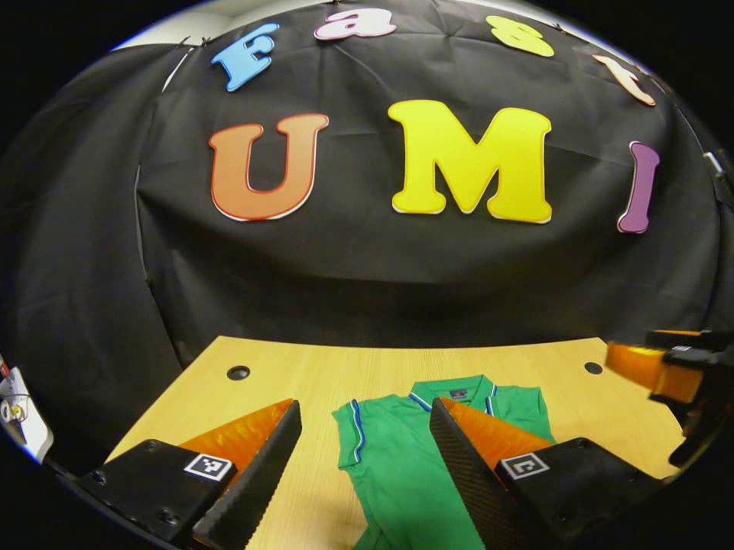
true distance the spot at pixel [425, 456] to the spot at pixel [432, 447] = 0.019 m
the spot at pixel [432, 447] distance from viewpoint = 0.235 m
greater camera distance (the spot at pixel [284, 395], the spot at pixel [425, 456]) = the spot at pixel [284, 395]
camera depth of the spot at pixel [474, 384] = 0.353 m
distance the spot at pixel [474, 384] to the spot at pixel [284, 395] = 0.318 m
